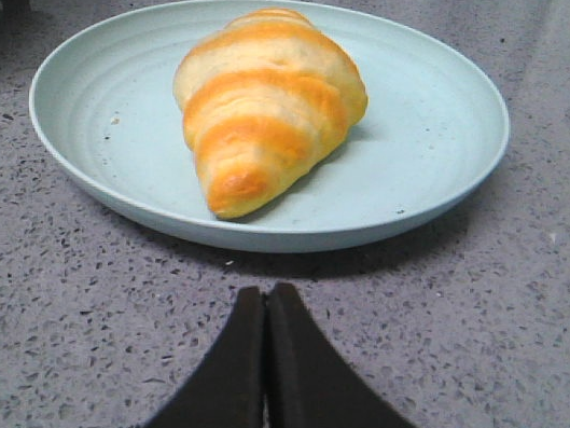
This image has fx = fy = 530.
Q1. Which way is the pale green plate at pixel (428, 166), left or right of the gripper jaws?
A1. Right.

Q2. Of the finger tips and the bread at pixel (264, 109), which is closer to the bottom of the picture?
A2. The finger tips.

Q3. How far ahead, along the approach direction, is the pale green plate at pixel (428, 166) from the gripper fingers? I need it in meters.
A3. 0.118 m.

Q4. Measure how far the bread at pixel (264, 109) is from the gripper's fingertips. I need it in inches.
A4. 3.9 in.

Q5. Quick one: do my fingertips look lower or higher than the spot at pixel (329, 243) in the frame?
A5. Lower.

